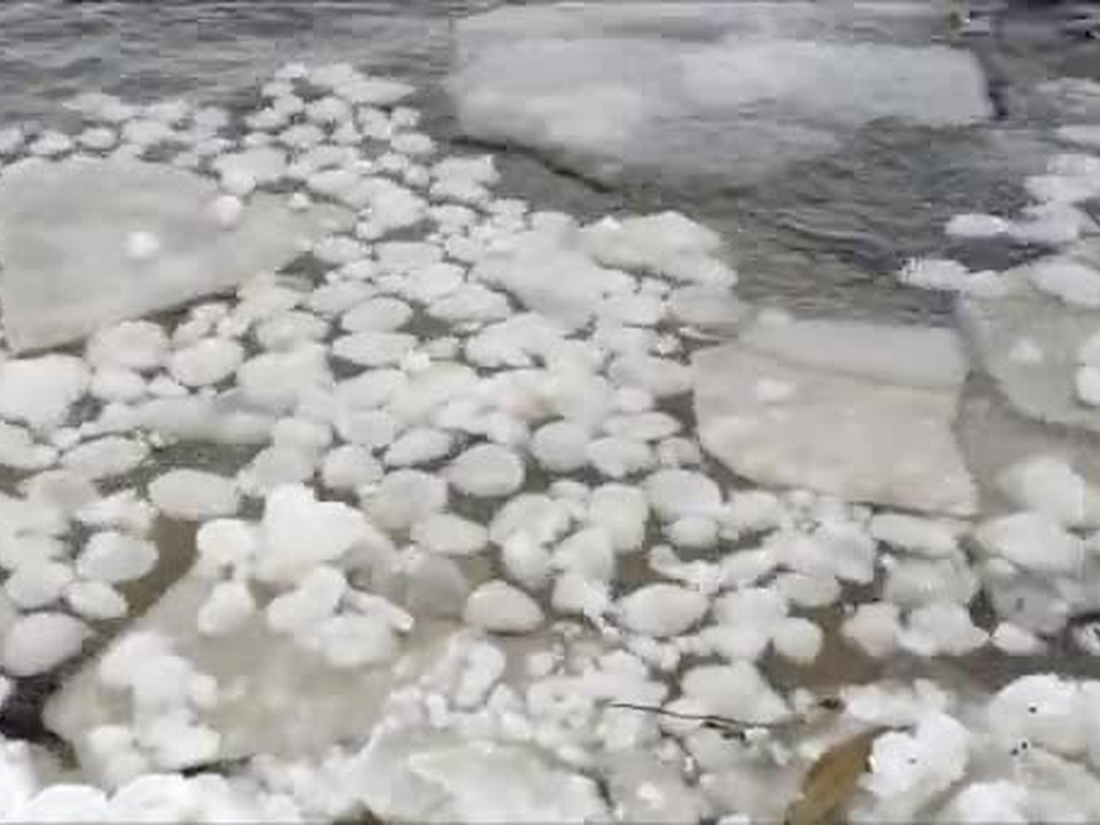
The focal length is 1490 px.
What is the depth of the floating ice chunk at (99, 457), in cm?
152.6
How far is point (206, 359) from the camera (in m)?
1.662
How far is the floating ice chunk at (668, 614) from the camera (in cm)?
133.0
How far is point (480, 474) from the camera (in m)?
1.490
